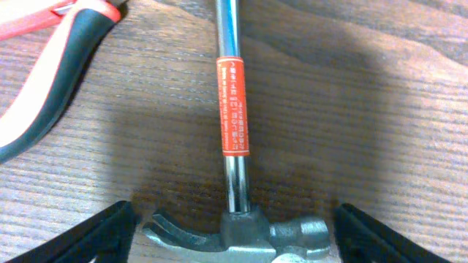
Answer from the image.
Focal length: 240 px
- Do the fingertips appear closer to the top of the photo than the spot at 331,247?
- Yes.
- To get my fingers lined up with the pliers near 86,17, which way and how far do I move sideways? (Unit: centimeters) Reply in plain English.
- Probably 5.4cm left.
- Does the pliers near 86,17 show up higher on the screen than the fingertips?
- Yes.
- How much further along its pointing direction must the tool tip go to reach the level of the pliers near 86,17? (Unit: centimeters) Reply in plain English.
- About 2.5cm.
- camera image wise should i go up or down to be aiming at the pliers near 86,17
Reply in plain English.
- Go up to aim at the pliers near 86,17.
